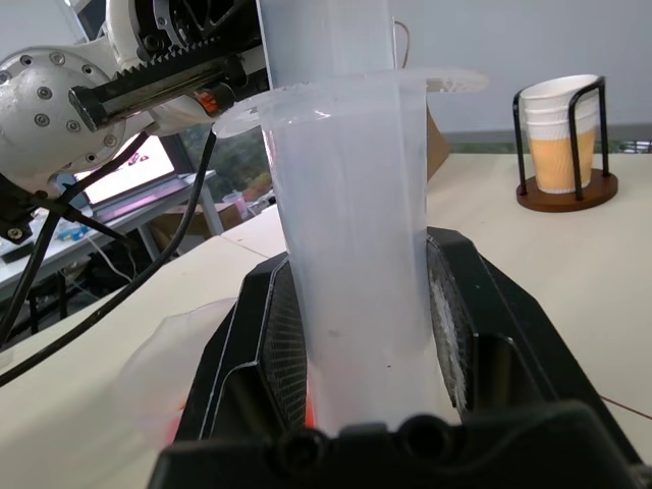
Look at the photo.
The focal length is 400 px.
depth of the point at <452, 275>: 7.5 cm
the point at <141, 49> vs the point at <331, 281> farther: The point at <141, 49>
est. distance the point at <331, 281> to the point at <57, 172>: 19.5 cm
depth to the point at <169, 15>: 13.4 cm
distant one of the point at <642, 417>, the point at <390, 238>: The point at <642, 417>
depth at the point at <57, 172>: 21.2 cm
